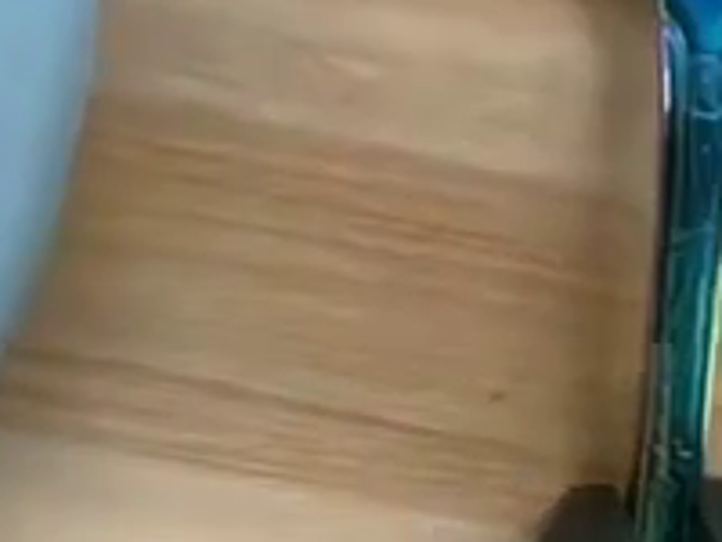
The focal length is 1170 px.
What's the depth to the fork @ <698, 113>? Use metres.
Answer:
approximately 0.086 m
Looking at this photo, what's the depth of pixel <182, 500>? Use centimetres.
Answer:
approximately 10.3 cm
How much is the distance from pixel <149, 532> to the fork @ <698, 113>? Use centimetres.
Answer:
approximately 5.8 cm
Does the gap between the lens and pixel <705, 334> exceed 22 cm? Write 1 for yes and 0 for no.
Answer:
0
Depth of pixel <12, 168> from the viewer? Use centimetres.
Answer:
approximately 9.3 cm
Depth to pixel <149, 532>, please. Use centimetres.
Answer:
approximately 10.5 cm
